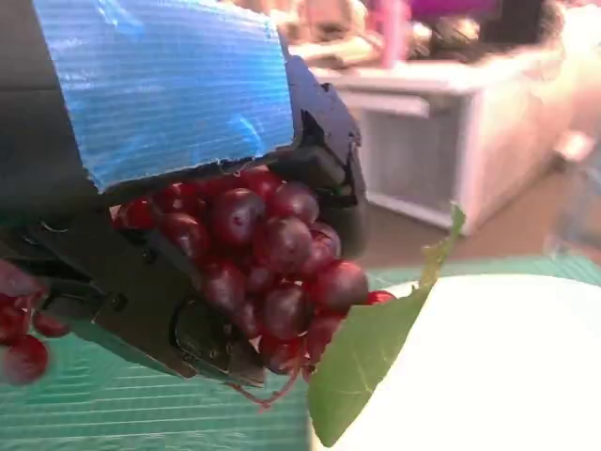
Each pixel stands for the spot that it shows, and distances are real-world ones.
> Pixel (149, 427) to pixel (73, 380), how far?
About 9.5cm
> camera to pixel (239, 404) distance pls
About 27.4cm
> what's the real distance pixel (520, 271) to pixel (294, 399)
About 27.1cm
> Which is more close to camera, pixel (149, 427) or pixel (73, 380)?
Pixel (149, 427)
